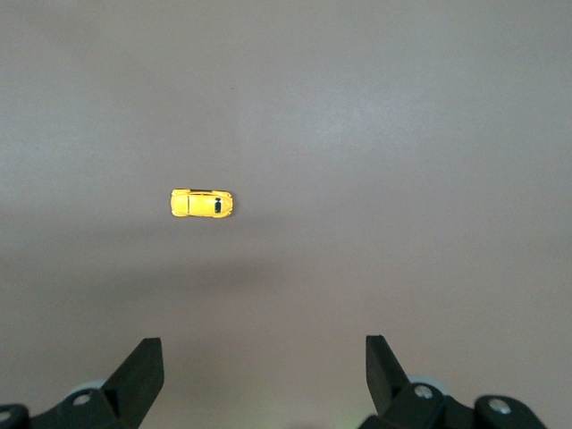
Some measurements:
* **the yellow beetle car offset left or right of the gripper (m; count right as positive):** -0.128
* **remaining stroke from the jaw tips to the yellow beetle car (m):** 0.414
